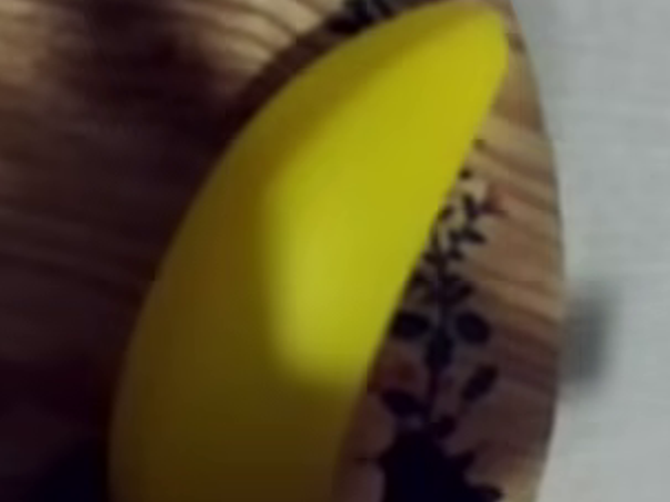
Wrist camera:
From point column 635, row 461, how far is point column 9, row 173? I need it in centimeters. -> roughly 14 centimetres
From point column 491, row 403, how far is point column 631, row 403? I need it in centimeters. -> roughly 4 centimetres
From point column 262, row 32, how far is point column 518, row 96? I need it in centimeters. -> roughly 4 centimetres
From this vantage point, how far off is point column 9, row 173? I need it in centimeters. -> roughly 11 centimetres
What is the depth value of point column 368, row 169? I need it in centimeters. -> roughly 11 centimetres
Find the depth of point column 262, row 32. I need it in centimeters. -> roughly 12 centimetres
